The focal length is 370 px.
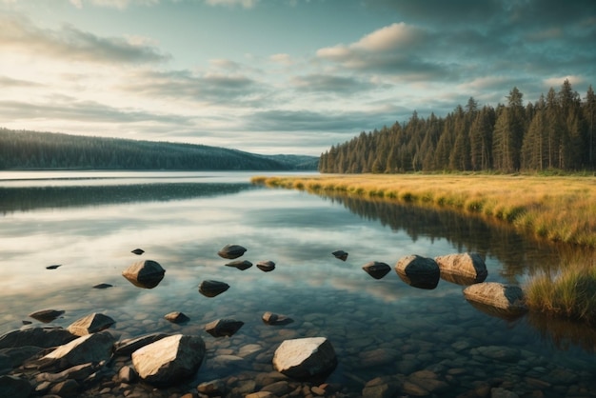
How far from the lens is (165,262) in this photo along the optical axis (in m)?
14.6

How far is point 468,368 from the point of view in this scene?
249 inches

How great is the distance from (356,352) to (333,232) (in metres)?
14.4

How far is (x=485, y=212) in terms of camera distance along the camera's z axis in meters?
25.7

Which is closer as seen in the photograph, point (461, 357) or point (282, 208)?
point (461, 357)

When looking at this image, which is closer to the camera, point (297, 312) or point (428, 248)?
point (297, 312)

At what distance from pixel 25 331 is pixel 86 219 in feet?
73.4

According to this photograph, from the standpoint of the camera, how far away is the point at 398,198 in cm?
3862

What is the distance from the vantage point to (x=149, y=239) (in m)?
19.7

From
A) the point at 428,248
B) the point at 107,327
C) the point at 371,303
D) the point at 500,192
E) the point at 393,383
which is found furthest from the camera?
the point at 500,192

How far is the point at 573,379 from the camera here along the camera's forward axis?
5922 mm

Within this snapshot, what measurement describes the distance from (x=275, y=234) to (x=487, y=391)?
15877 mm

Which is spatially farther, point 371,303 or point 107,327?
point 371,303

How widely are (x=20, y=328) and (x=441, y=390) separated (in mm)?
8750

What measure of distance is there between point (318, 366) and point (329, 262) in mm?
8181

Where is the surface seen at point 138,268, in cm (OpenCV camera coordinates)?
(-529, 229, 1229)

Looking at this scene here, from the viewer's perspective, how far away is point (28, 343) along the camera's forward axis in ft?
23.8

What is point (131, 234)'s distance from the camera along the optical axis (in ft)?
69.6

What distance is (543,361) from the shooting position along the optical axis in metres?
6.52

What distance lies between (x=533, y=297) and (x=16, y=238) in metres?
23.9

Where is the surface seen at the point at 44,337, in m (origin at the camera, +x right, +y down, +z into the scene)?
(-5.05, 2.76, 7.38)

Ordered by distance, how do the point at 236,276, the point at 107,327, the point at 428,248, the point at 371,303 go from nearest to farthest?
the point at 107,327 → the point at 371,303 → the point at 236,276 → the point at 428,248

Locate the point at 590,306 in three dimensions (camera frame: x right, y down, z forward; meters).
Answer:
(6.45, 2.36, 8.16)
